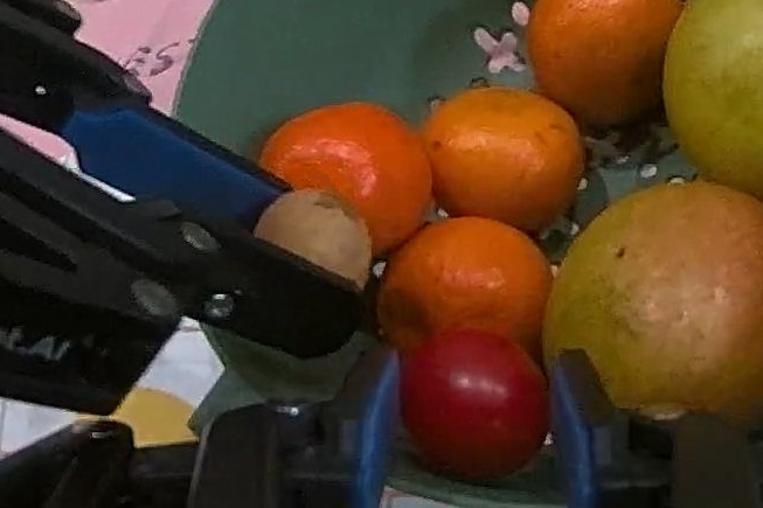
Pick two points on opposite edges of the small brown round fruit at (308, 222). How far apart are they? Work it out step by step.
Physical span ≈ 2.3 cm
Edge pixels: (271, 204), (372, 253)
Apparent span = √((372 - 271)² + (253 - 204)²) = 112 px
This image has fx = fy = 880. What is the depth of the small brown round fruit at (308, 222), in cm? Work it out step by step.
Distance from the camera = focal length × physical span / apparent span = 880 × 2.3 / 112 = 18.1 cm
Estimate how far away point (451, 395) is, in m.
0.137
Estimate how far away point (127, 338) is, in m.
0.103
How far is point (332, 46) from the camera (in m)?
0.243
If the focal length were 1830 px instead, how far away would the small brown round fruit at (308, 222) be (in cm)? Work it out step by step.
Distance from the camera = focal length × physical span / apparent span = 1830 × 2.3 / 112 = 37.6 cm
